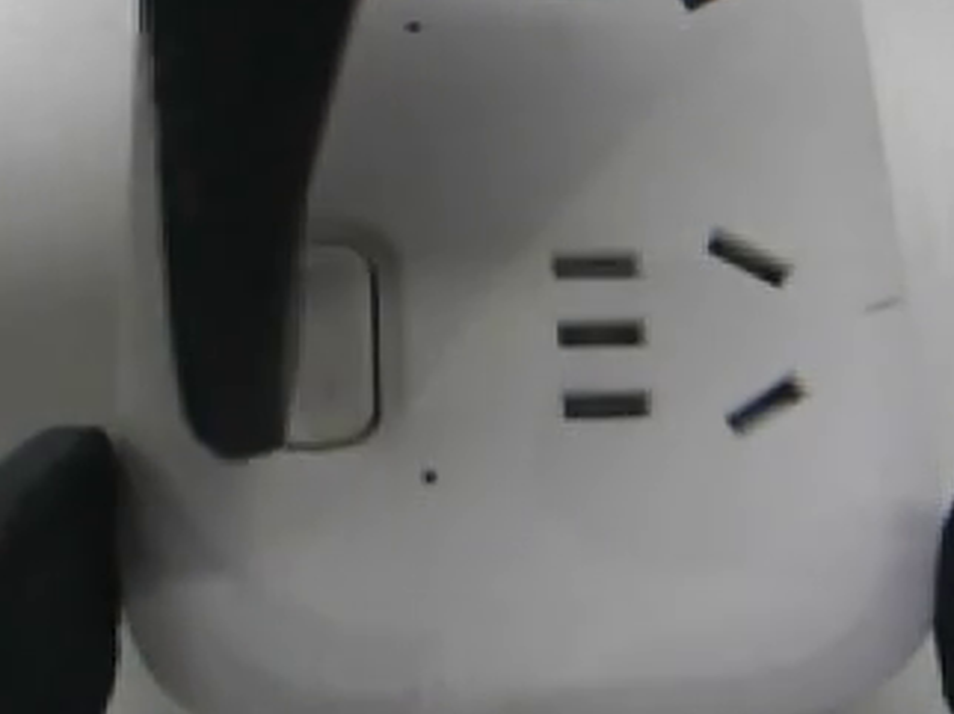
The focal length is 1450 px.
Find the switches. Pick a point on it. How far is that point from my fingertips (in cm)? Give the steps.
Where the fingertips would meet: at (548, 592), depth ≈ 12.0 cm
Switches: at (333, 342), depth ≈ 12.4 cm
Ahead = object depth - fingertip depth = 12.4 - 12.0 = 0.4 cm
Right of the fingertips ≈ -1.8 cm
Down from the fingertips ≈ -2.0 cm
Straight-line distance = √(ahead² + right² + down²) = √(0.4² + (-1.8)² + (-2.0)²) = 2.7 cm
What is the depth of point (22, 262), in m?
0.15
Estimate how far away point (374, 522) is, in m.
0.12
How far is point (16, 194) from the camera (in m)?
0.16
